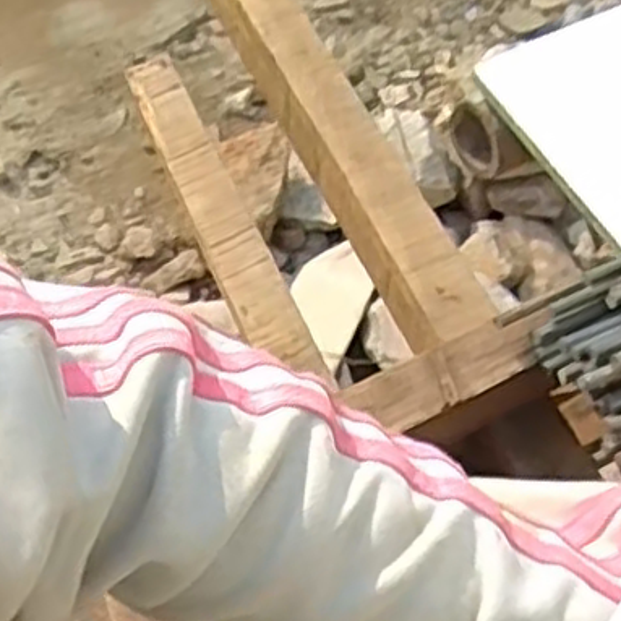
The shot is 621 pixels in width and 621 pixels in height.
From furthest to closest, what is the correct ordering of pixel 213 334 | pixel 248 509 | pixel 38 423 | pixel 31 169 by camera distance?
pixel 31 169
pixel 213 334
pixel 248 509
pixel 38 423

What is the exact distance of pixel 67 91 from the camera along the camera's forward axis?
77.94 inches

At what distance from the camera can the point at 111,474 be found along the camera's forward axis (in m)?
0.270

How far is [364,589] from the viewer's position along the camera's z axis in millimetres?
304

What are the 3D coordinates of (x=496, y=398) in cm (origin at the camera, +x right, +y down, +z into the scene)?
(9.1, 4.3, 49.6)

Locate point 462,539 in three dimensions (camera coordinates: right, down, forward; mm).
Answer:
(47, 71, 309)

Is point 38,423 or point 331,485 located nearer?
point 38,423

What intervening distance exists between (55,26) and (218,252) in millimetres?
1680

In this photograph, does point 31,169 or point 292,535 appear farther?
point 31,169

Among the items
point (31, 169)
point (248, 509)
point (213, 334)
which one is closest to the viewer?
point (248, 509)

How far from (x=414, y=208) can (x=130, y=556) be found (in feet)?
1.230

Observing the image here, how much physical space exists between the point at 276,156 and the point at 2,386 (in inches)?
59.75

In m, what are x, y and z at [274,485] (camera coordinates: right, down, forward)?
(-0.011, 0.052, 0.296)

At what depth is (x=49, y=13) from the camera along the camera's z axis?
212.2 cm

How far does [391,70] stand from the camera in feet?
6.740

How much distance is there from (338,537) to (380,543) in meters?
0.013

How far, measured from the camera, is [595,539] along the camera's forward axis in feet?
1.196

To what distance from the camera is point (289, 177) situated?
5.805ft

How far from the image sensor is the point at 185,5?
2.100 m

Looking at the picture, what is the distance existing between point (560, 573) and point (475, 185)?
1457 mm

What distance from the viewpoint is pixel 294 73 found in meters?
0.666

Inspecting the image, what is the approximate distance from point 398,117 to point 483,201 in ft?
0.692

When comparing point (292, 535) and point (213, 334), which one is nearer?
point (292, 535)
